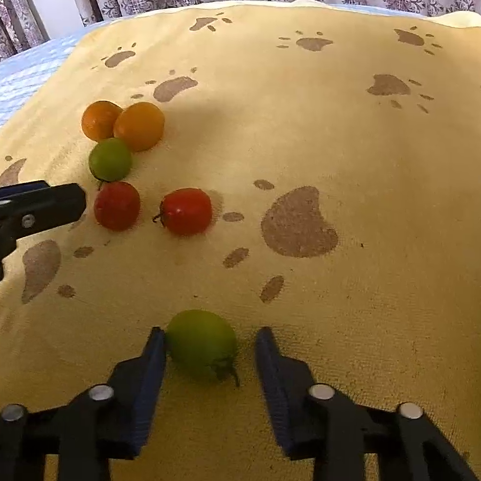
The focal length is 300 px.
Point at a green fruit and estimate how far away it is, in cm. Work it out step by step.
Location: (202, 343)
Edges: (166, 337), (236, 351)
Size in pixels = sqrt((236 - 166)^2 + (351 - 337)^2) = 71 px
Real size ≈ 2.8 cm
Distance = focal length * real size / size in pixels = 300 * 2.8 / 71 = 11.8 cm
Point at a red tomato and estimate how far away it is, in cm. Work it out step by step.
Location: (118, 204)
Edges: (116, 181), (116, 231)
Size in pixels = 231 - 181 = 50 px
Real size ≈ 2.8 cm
Distance = focal length * real size / size in pixels = 300 * 2.8 / 50 = 16.8 cm
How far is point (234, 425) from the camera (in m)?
0.106
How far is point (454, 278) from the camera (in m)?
0.108
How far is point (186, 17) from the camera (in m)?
0.324
